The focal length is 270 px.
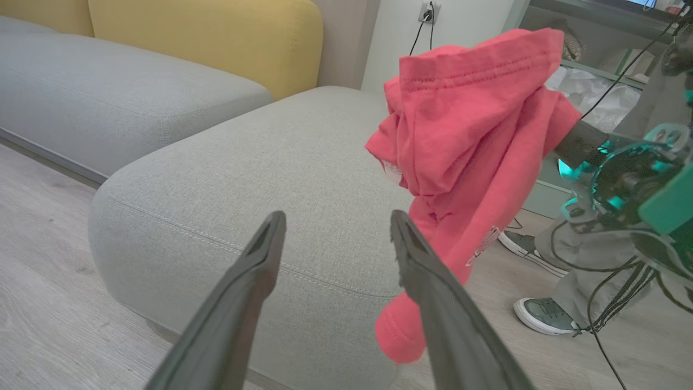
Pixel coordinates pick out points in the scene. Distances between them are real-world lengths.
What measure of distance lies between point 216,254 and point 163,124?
19.37 inches

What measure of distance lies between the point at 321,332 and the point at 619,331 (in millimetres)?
1084

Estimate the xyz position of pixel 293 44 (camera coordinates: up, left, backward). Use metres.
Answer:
(0.571, 0.206, -1.065)

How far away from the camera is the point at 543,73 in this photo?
13.1 centimetres

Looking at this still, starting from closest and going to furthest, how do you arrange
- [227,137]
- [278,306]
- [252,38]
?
[278,306] → [227,137] → [252,38]

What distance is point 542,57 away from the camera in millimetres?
129

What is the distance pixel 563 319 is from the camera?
0.735 metres

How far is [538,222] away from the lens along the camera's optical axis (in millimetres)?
1312

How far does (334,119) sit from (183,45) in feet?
3.133

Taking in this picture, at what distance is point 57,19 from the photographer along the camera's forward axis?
1.308 metres

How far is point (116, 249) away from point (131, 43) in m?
1.394

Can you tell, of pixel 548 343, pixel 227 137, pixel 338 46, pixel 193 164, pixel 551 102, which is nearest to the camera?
pixel 551 102

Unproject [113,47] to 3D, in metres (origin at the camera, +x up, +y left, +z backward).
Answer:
(0.574, 0.959, -1.053)

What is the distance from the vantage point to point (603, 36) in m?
1.091

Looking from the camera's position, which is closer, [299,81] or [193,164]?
[193,164]

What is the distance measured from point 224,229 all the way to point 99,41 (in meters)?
1.354

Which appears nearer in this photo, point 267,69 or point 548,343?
point 548,343

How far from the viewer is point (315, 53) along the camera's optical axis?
3.924ft

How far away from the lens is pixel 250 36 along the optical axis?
1079 millimetres

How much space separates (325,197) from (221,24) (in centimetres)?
108.4

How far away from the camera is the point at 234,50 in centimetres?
112.5

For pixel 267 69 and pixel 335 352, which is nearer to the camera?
pixel 335 352

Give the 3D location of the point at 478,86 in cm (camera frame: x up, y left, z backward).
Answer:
(5.2, -7.0, -13.8)
